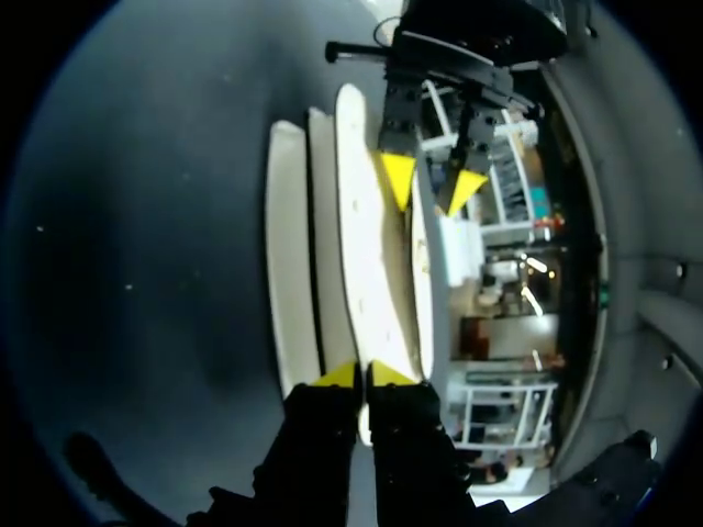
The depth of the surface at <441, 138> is 8.0 feet.
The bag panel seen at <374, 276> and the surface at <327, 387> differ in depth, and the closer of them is the surface at <327, 387>.
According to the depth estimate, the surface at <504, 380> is 8.2 feet from the camera.
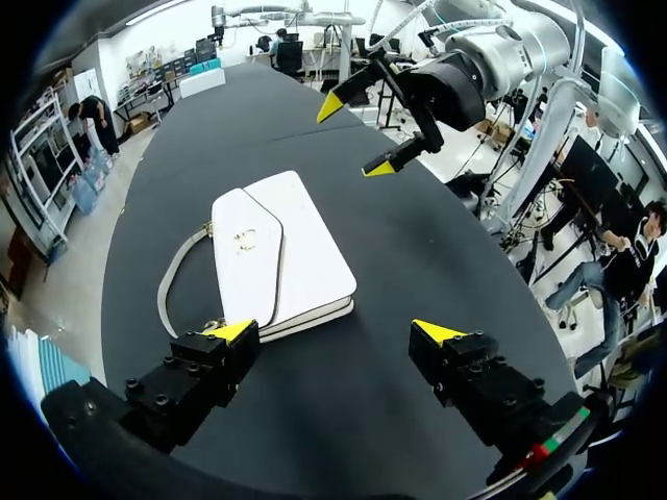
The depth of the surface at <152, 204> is 1.1 feet.
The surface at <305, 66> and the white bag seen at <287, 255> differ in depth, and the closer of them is the white bag seen at <287, 255>.
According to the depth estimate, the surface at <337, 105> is 0.7 feet from the camera.
